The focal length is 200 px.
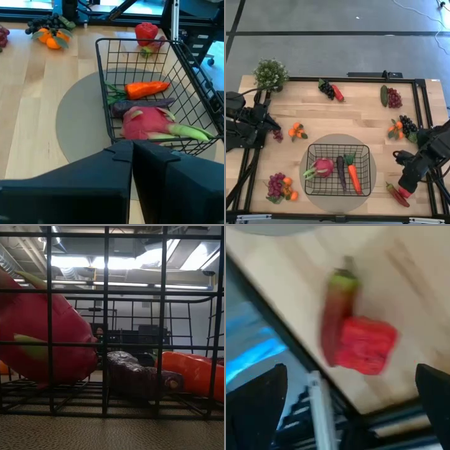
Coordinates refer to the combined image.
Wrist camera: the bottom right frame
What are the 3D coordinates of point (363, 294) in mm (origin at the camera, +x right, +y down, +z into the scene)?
(31, -53, 247)

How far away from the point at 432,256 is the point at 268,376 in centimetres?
19.8

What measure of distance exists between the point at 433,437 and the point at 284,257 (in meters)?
0.319

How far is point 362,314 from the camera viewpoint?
26.1 cm

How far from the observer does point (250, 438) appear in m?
0.064

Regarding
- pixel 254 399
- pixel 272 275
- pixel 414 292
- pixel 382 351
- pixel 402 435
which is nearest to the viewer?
pixel 254 399

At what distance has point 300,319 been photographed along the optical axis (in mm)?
290

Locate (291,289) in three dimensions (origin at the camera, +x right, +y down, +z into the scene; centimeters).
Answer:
(-6.4, -6.6, 27.4)

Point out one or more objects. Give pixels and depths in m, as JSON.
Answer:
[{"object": "red peppers", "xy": [360, 341], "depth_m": 0.202}]

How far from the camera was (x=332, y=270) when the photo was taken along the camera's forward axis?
0.243 metres

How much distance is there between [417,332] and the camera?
0.247 m

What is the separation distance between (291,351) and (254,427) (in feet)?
0.838

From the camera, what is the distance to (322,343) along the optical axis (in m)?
0.263

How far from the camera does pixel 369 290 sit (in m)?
0.243

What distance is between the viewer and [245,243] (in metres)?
0.266

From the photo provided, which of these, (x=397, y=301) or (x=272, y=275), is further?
(x=272, y=275)

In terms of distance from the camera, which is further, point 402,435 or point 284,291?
point 402,435

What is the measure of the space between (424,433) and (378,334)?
0.195m
